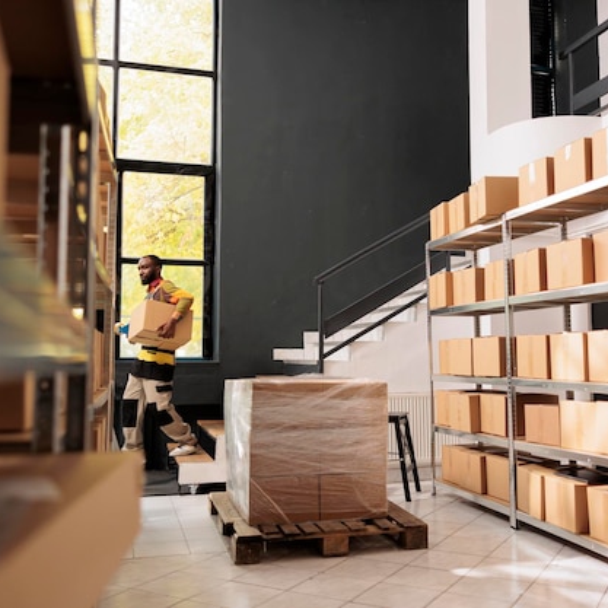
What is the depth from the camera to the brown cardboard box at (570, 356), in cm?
448.0
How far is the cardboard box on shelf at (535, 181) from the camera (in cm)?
494.9
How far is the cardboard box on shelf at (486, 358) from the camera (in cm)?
538.3
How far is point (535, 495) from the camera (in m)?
4.742
